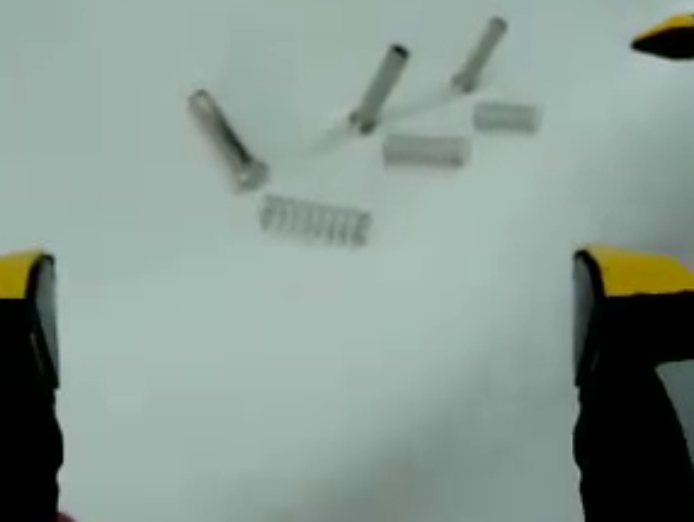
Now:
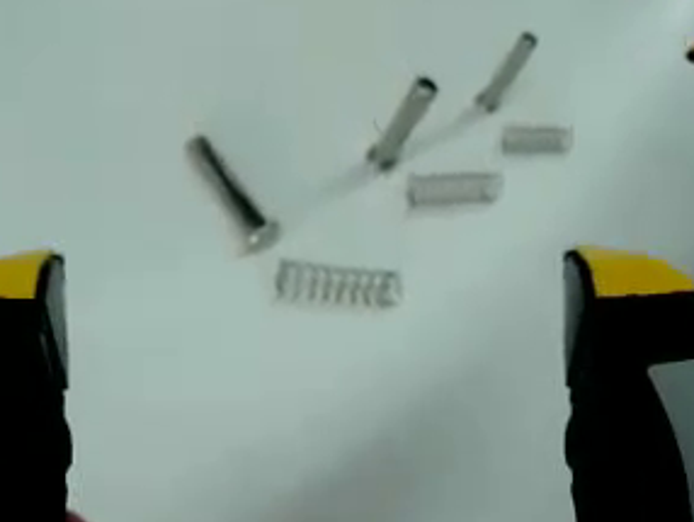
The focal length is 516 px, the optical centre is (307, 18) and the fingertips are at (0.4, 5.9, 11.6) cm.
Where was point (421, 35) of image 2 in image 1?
[403, 20]
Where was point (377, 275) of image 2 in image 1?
[352, 215]
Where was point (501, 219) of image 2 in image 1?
[469, 181]
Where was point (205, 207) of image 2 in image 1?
[201, 150]
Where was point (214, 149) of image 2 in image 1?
[213, 101]
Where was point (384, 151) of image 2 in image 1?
[364, 115]
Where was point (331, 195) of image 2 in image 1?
[317, 151]
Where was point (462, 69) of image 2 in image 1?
[440, 51]
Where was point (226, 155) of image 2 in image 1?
[223, 107]
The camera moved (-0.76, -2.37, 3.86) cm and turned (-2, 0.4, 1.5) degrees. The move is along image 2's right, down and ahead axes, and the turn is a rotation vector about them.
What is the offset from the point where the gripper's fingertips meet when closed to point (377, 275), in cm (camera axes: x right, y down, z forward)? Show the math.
Match in image 1: (352, 215)
Lens distortion: too large to triangulate
Depth ≈ 20.4 cm
Right of the camera ≈ 3.1 cm
Down from the camera ≈ 11.2 cm
From the fingertips = (right, down, depth) − fingertips = (3.1, 11.2, 20.4) − (0.4, 5.9, 11.6) = (2.7, 5.3, 8.8) cm
Is that point where the fingertips would close? no
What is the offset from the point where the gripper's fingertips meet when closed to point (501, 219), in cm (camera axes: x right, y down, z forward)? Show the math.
Match in image 1: (469, 181)
Lens distortion: too large to triangulate
Depth ≈ 24.5 cm
Right of the camera ≈ 10.3 cm
Down from the camera ≈ 10.6 cm
From the fingertips = (right, down, depth) − fingertips = (10.3, 10.6, 24.5) − (0.4, 5.9, 11.6) = (9.9, 4.7, 12.9) cm
Is that point where the fingertips would close? no
